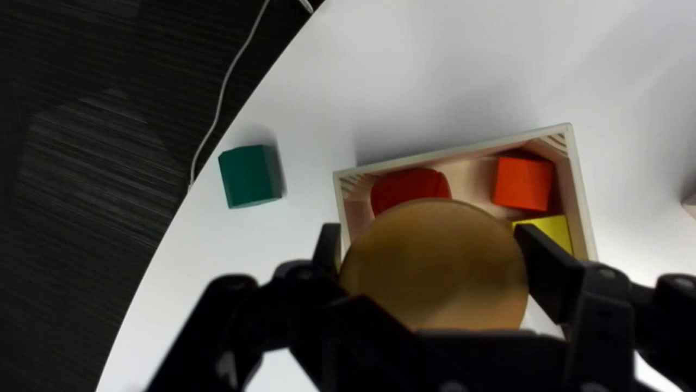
- range to the spot at pixel <455, 213>: 147 mm
- the spot at pixel <625, 226> camera range: 256 mm
- camera-nearest of the spot at pixel <460, 304> and the spot at pixel <9, 243>: the spot at pixel <460, 304>
- the spot at pixel <165, 243> camera depth: 327 mm
- nearer the camera, the spot at pixel <159, 142> or the spot at pixel <408, 72>: the spot at pixel <408, 72>
- range the spot at pixel <165, 243> to the spot at pixel <625, 226>: 336 mm
- the spot at pixel <9, 243> → the spot at pixel <455, 213> length: 1780 mm
- real distance the spot at pixel <159, 142> to the spot at pixel <460, 304>: 1298 mm
